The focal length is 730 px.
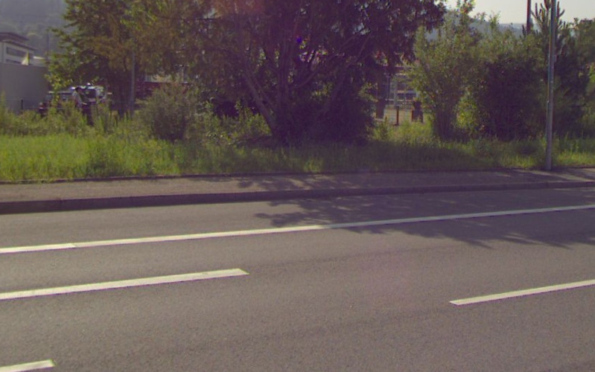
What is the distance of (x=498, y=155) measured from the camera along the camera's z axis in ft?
52.8

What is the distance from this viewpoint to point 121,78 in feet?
114

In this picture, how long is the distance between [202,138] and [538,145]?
24.7ft

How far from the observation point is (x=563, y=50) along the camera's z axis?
23.1 meters

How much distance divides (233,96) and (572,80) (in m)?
11.4

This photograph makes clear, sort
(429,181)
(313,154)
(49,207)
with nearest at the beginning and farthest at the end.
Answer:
1. (49,207)
2. (429,181)
3. (313,154)

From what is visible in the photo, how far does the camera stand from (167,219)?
30.7 ft

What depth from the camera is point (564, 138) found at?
1805 cm

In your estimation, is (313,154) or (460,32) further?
(460,32)

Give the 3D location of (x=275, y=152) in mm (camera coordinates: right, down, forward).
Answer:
(-430, -657, 15049)

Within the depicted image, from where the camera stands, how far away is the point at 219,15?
1606cm

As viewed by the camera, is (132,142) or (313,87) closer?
(132,142)

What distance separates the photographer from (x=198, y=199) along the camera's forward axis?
11.5m

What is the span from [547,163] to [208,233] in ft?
33.6

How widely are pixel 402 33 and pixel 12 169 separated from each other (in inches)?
388

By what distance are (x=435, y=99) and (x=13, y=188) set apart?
449 inches

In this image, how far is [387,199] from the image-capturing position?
11605 mm

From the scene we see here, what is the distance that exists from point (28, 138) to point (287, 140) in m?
5.27

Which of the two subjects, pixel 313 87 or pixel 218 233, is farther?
pixel 313 87

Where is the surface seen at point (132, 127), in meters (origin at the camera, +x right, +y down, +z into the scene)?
(-4.03, -1.39, 18.08)

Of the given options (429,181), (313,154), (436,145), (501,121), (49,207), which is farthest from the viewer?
(501,121)

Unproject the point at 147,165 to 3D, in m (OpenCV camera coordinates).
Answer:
(-2.60, -0.36, 12.98)

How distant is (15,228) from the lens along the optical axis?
8.71 meters
